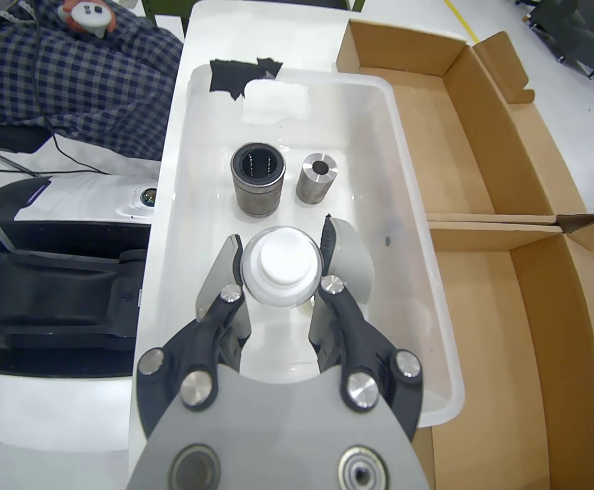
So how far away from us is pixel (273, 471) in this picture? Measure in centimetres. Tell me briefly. Pixel (273, 471) lies at roughly 4.4cm from the camera.
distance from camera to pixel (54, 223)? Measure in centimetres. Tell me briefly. The depth of pixel (54, 223) is 45.9cm.
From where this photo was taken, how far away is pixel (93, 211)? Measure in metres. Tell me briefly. The camera sees pixel (93, 211) at a depth of 0.479m.
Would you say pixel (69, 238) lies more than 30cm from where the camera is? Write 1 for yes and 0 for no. 1
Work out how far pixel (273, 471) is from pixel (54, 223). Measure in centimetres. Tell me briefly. Pixel (54, 223) lies at a distance from pixel (273, 471) of about 65.3cm.
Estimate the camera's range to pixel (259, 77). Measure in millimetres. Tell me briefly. From the lens, pixel (259, 77) is about 202mm away.
